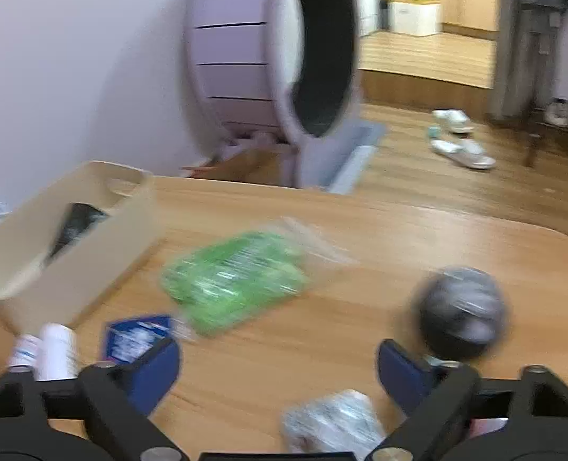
depth of the surface at (x=379, y=155) = 153 centimeters.
distance the surface at (x=115, y=72) to the surface at (x=539, y=199) = 144 centimeters.
sensor-to-surface at (x=534, y=222) distance = 112 centimeters.
the surface at (x=405, y=33) distance to camera = 266 centimeters.
the surface at (x=89, y=215) vs the surface at (x=353, y=435) nearer camera = The surface at (x=353, y=435).
the surface at (x=89, y=215) → the surface at (x=379, y=155) length = 131 centimeters.
farther one between the surface at (x=115, y=72) and the surface at (x=539, y=199) = The surface at (x=539, y=199).
Distance (the surface at (x=534, y=222), the surface at (x=353, y=435)) = 121 centimeters.
